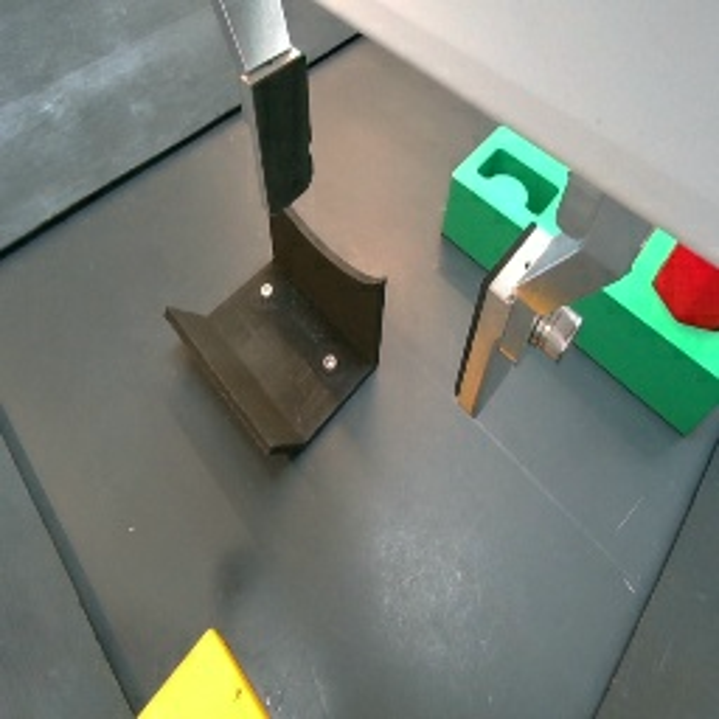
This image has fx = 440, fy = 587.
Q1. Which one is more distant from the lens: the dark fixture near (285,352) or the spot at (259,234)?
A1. spot at (259,234)

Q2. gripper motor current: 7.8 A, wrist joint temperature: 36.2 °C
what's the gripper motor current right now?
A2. 7.8 A

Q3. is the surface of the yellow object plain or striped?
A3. plain

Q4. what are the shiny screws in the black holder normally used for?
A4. fastening things in place

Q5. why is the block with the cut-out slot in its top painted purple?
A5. it's not purple, it's green

